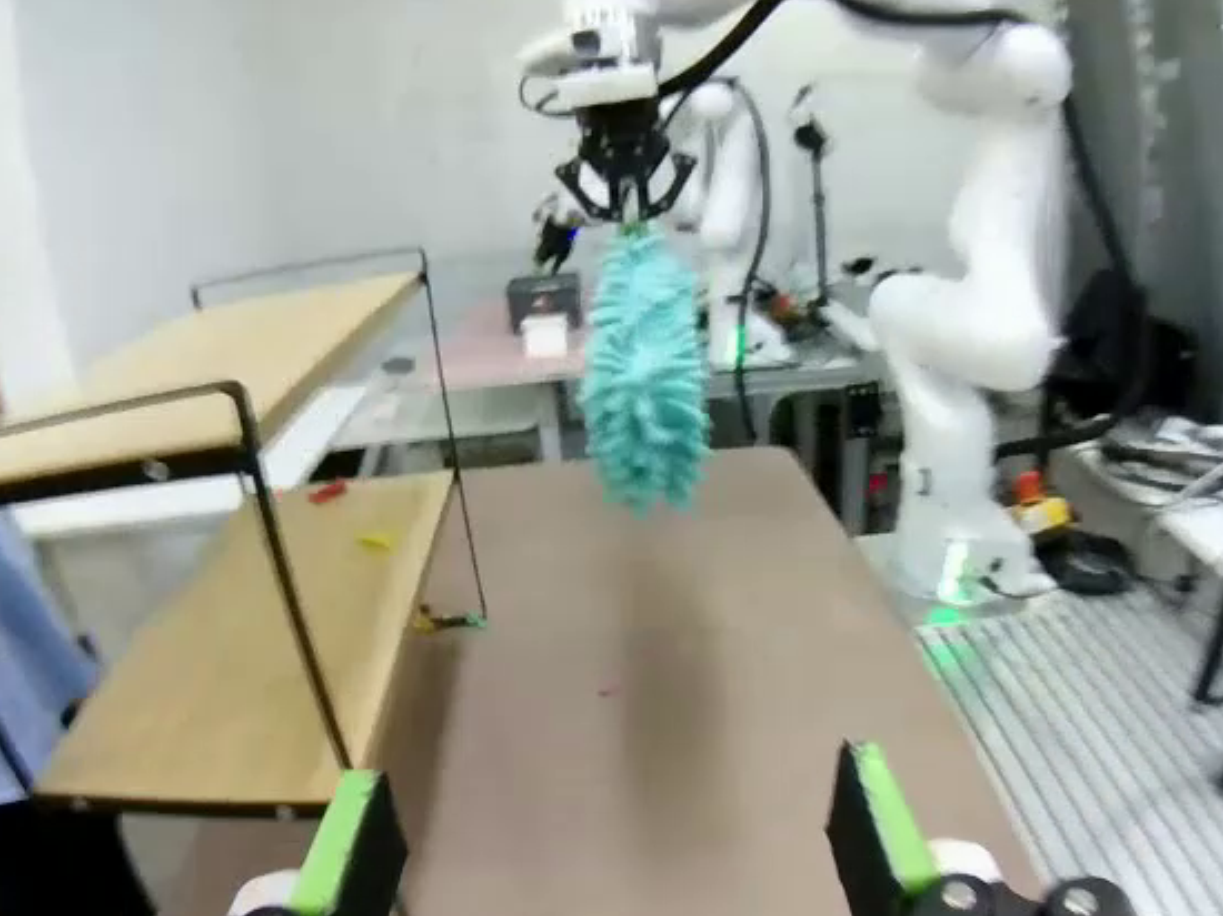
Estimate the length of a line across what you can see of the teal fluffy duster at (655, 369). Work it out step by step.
Actual size ≈ 6.9 cm
Edges: (589, 372), (706, 367)
Size in pixels = √((706 − 589)² + (372 − 367)²) = 117 px
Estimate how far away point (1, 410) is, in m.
1.871
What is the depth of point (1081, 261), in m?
3.255
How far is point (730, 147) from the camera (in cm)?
174.9
